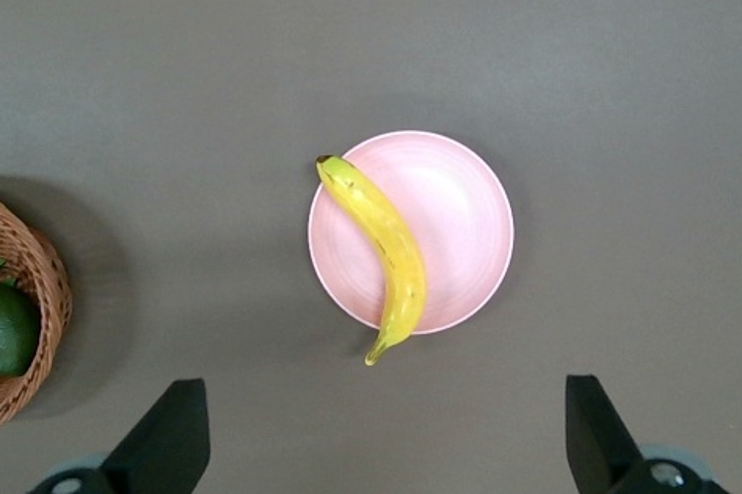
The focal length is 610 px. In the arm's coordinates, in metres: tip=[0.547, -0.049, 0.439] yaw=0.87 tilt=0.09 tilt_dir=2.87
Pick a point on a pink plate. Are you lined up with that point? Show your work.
Pink plate: at (452, 203)
Spot straight below the gripper: (429, 211)
Offset right in the picture ≈ 0.023 m
Offset up in the picture ≈ 0.008 m
Picture right, in the arm's axes = (cos(yaw), sin(yaw)) = (cos(0.87), sin(0.87)) = (0.645, 0.764)
Picture up, in the arm's axes = (-sin(yaw), cos(yaw)) = (-0.764, 0.645)
Move = offset right × picture right + offset up × picture up = 0.023 × (0.645, 0.764) + 0.008 × (-0.764, 0.645) = (0.009, 0.023) m
Goal = tip + move = (0.547, -0.049) + (0.009, 0.023) = (0.556, -0.026) m
Length of the move = √(0.009² + 0.023²) = 0.025 m
Lined up (within 0.02 m)? 0.025 ≥ 0.02, so no
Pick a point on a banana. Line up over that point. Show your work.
Banana: at (358, 196)
Spot straight below the gripper: (429, 211)
Offset right in the picture ≈ -0.062 m
Offset up in the picture ≈ 0.019 m
Picture right, in the arm's axes = (cos(yaw), sin(yaw)) = (cos(0.87), sin(0.87)) = (0.645, 0.764)
Picture up, in the arm's axes = (-sin(yaw), cos(yaw)) = (-0.764, 0.645)
Move = offset right × picture right + offset up × picture up = -0.062 × (0.645, 0.764) + 0.019 × (-0.764, 0.645) = (-0.055, -0.035) m
Goal = tip + move = (0.547, -0.049) + (-0.055, -0.035) = (0.492, -0.084) m
Length of the move = √((-0.055)² + (-0.035)²) = 0.065 m
Lined up before moving (within 0.02 m)? 0.065 ≥ 0.02, so no
